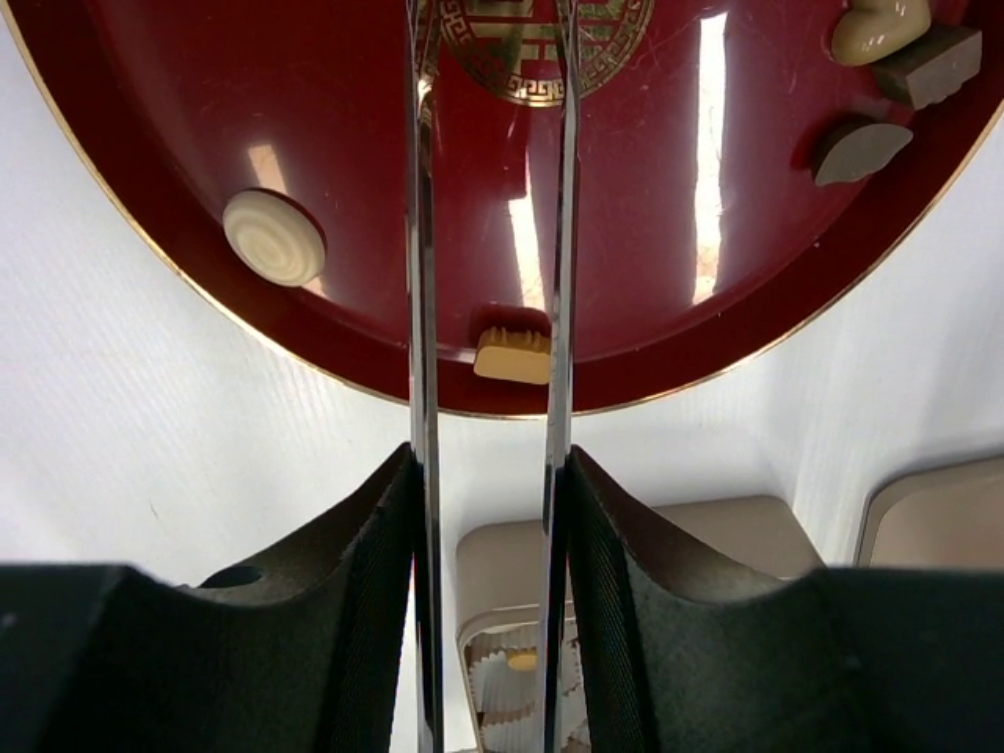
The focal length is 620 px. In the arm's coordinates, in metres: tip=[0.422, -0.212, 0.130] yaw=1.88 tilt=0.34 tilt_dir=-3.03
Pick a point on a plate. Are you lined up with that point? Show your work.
Plate: at (193, 102)
Going straight down, the gripper lands at: (472, 283)
Error right in the image ~ -0.091 m
Error up in the image ~ 0.066 m
Image right, in the arm's axes = (cos(yaw), sin(yaw)) = (cos(1.88), sin(1.88)) = (-0.304, 0.953)
Image up, in the arm's axes = (-sin(yaw), cos(yaw)) = (-0.953, -0.304)
Move = error right * image right + error up * image up = -0.091 * (-0.304, 0.953) + 0.066 * (-0.953, -0.304) = (-0.035, -0.107) m
New position = tip + move = (0.422, -0.212) + (-0.035, -0.107) = (0.387, -0.319) m
Distance to move = sqrt((-0.035)**2 + (-0.107)**2) = 0.113 m
Lined up (within 0.02 m)? 0.113 >= 0.02, so no
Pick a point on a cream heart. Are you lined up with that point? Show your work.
Cream heart: at (876, 27)
Going straight down, the gripper lands at: (472, 283)
Error right in the image ~ 0.128 m
Error up in the image ~ 0.089 m
Image right, in the arm's axes = (cos(yaw), sin(yaw)) = (cos(1.88), sin(1.88)) = (-0.304, 0.953)
Image up, in the arm's axes = (-sin(yaw), cos(yaw)) = (-0.953, -0.304)
Move = error right * image right + error up * image up = 0.128 * (-0.304, 0.953) + 0.089 * (-0.953, -0.304) = (-0.124, 0.095) m
New position = tip + move = (0.422, -0.212) + (-0.124, 0.095) = (0.298, -0.117) m
Distance to move = sqrt((-0.124)**2 + 0.095**2) = 0.156 m
Lined up (within 0.02 m)? 0.156 >= 0.02, so no
